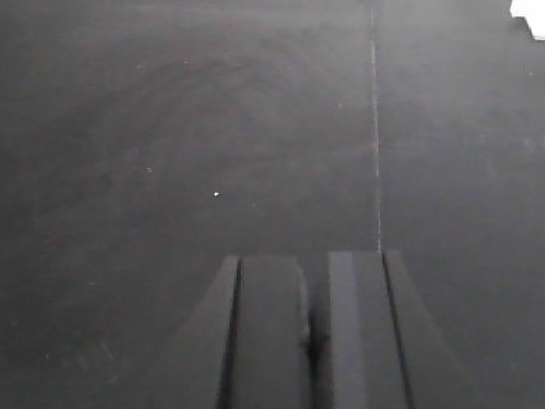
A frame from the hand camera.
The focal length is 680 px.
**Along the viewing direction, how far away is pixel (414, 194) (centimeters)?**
Roughly 38.9 cm.

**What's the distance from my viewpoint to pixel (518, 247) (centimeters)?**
Looks like 35.3 cm.

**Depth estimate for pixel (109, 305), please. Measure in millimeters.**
Its depth is about 327 mm.

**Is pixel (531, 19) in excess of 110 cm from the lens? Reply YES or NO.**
NO

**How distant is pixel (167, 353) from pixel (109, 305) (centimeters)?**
24.5 cm or so.

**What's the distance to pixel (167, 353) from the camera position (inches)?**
Somewhere near 3.6 in.

